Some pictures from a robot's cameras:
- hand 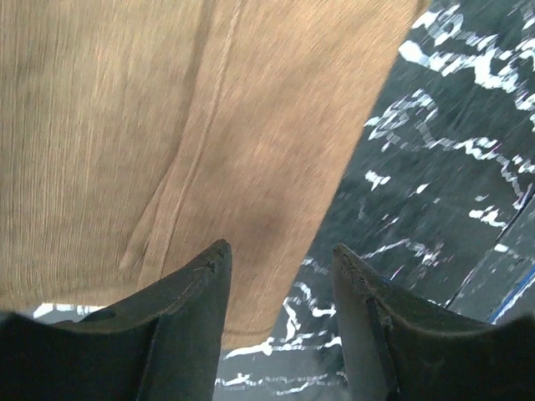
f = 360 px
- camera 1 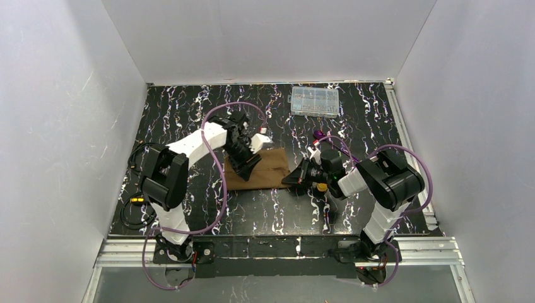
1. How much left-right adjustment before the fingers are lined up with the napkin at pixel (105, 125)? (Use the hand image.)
Left 68 millimeters
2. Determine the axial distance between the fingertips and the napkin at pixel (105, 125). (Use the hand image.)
31 millimeters
